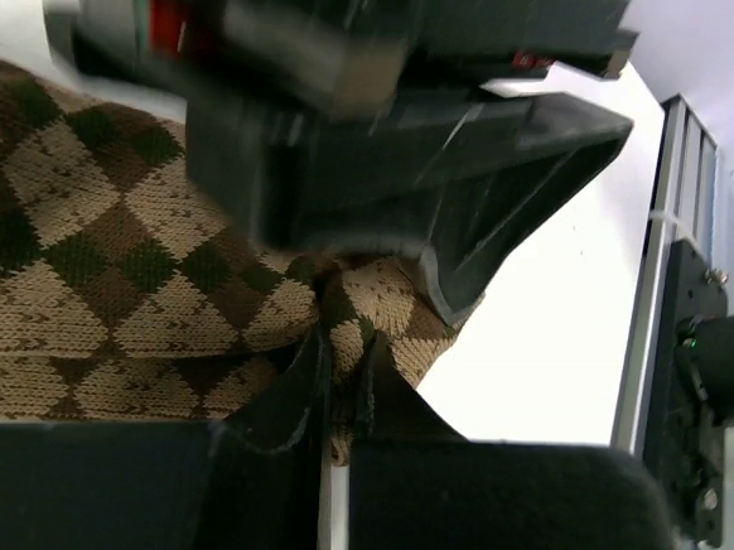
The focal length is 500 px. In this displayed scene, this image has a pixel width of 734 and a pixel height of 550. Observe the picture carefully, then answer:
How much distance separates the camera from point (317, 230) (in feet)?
0.211

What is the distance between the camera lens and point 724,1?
401 mm

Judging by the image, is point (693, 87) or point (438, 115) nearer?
point (438, 115)

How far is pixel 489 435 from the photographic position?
0.203 meters

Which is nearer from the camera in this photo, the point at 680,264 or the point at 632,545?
the point at 632,545

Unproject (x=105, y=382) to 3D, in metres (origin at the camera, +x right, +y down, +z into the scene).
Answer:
(-0.064, 0.026, 0.121)

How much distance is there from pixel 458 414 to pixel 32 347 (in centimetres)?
14.6

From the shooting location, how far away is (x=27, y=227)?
119 mm

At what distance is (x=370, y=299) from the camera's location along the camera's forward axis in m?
0.142

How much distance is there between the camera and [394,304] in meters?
0.145

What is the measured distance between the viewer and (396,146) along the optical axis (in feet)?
0.211

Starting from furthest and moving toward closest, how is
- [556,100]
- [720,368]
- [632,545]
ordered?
[720,368] > [556,100] > [632,545]

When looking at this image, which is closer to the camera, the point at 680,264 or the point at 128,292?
the point at 128,292

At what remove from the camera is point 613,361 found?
0.900 ft

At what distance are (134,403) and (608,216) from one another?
301 millimetres

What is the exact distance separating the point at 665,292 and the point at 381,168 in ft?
1.080

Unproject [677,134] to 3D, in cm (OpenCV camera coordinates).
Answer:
(28.1, -12.7, 43.8)

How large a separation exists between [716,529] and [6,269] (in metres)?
0.350

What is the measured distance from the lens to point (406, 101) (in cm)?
6.6

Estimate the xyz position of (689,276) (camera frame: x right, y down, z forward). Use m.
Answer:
(0.225, 0.001, 0.337)

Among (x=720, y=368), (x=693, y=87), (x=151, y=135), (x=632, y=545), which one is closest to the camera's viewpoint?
(x=632, y=545)

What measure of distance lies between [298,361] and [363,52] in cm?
7.3
